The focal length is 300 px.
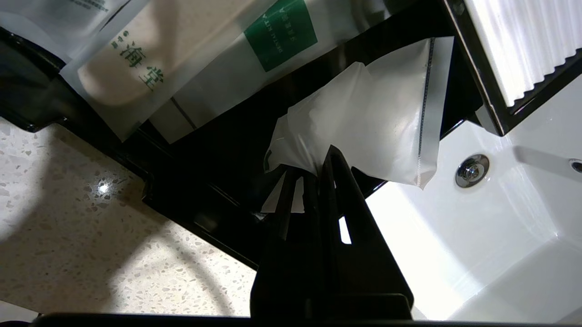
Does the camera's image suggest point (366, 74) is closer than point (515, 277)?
Yes

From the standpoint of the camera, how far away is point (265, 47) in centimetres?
13.1

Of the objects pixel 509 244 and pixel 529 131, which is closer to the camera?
pixel 529 131

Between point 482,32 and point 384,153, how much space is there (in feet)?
0.194

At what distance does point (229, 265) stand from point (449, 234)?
411 millimetres

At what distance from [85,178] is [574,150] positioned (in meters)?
0.479

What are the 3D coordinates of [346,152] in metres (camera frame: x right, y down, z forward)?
(0.026, -0.006, 0.136)

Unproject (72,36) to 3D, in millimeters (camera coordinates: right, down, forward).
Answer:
(-85, -51, 115)

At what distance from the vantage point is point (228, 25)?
12.1 centimetres

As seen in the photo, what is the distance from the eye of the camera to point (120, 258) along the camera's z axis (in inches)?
7.59

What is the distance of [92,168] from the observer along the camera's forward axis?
0.162 m

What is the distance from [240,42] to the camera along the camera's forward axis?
0.126m

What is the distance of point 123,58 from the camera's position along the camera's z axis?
12.2cm

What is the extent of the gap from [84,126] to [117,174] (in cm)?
5.4

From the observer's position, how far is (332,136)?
12.9cm

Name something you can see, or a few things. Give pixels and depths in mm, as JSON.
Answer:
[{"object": "plain translucent-white packet", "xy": [386, 122], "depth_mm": 132}]

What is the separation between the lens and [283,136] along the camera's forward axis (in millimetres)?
127

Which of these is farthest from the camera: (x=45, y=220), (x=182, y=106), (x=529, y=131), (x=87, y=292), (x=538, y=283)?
(x=538, y=283)
